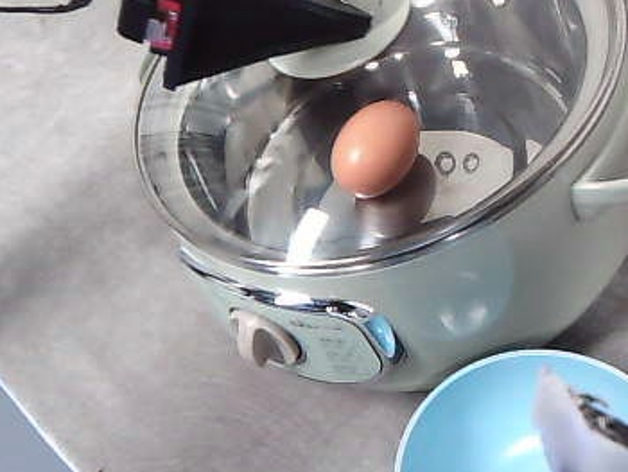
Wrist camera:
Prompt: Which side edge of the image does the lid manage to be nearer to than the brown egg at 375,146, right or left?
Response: right

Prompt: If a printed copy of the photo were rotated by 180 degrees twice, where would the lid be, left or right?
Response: right

